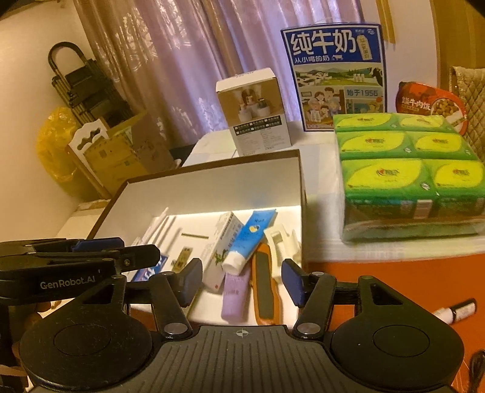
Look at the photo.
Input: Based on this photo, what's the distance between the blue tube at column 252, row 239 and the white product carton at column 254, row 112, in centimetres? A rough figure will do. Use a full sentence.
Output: From the blue tube at column 252, row 239 to the white product carton at column 254, row 112 it is 29 cm.
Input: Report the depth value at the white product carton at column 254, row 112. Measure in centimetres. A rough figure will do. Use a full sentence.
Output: The depth at the white product carton at column 254, row 112 is 47 cm.
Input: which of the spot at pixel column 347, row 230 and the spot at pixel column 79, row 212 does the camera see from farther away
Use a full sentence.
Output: In terms of distance to the camera, between the spot at pixel column 347, row 230 and the spot at pixel column 79, row 212 the larger belongs to the spot at pixel column 79, row 212.
